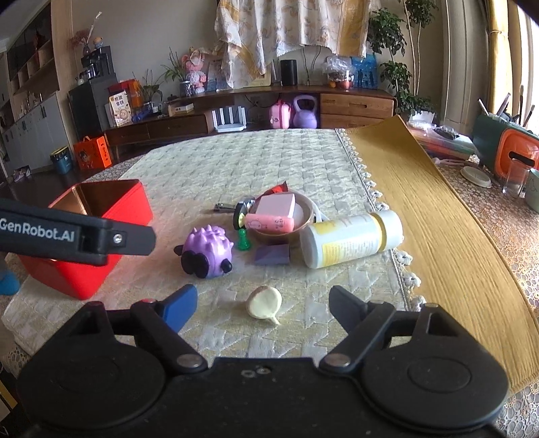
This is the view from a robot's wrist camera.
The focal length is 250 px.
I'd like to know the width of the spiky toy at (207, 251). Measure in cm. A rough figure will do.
About 6 cm.

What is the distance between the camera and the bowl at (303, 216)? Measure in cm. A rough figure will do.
About 28 cm.

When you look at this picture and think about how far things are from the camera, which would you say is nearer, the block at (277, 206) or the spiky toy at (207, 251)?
The spiky toy.

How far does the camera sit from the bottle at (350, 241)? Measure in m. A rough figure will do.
About 0.23 m.

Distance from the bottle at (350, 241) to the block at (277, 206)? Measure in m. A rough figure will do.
About 0.10 m.

